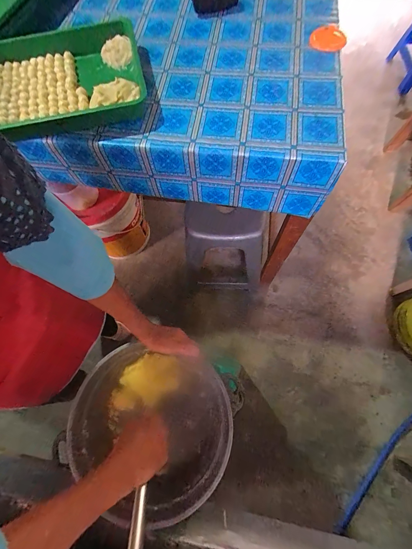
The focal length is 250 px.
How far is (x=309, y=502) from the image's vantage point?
0.849m

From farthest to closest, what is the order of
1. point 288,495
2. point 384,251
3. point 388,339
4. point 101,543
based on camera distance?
point 384,251, point 388,339, point 288,495, point 101,543

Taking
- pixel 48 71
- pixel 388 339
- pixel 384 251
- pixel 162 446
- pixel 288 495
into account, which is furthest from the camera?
pixel 384 251

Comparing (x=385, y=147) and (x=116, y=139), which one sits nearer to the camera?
(x=116, y=139)

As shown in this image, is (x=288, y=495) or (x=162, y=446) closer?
(x=162, y=446)

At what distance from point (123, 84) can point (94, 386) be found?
2.050 feet

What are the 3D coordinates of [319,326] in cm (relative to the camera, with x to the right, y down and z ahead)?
(48.6, 22.4, 107.1)

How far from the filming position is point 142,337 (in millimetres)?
492

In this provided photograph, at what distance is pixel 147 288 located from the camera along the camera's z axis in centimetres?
116.4

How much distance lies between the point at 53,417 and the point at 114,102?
119.7 centimetres

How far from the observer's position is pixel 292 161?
0.464 meters

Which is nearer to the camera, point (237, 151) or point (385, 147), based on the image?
point (237, 151)

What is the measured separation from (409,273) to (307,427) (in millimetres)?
807

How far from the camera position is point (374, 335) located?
1055mm

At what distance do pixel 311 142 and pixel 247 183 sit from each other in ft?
0.449

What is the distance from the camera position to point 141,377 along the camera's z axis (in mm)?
573

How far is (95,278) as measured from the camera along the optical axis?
1.206 feet

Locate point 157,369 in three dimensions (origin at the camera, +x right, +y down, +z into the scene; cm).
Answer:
(-11.2, 22.0, 57.6)

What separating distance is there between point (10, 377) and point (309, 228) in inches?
50.66

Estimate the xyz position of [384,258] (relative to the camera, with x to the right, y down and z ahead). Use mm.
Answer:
(835, -76, 1169)

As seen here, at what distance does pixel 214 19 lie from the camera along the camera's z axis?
58.4cm

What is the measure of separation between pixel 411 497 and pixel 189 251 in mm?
1229

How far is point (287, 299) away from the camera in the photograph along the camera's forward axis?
1117 mm
